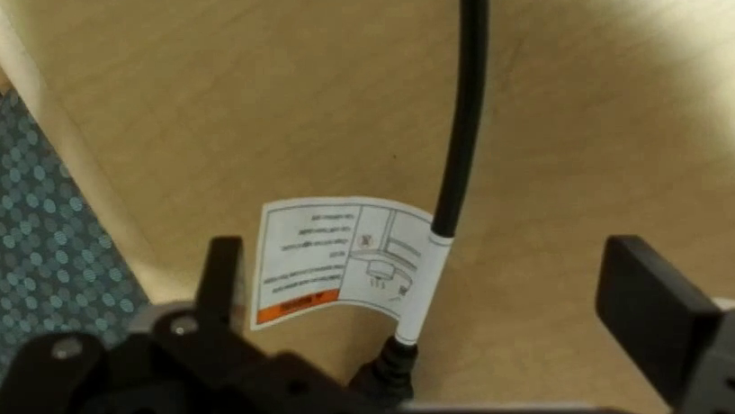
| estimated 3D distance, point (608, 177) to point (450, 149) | 5.1 cm. |
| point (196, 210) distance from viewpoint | 25.4 cm. |
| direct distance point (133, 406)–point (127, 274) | 53.3 cm. |
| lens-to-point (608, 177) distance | 22.2 cm. |
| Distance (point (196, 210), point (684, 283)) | 17.4 cm. |
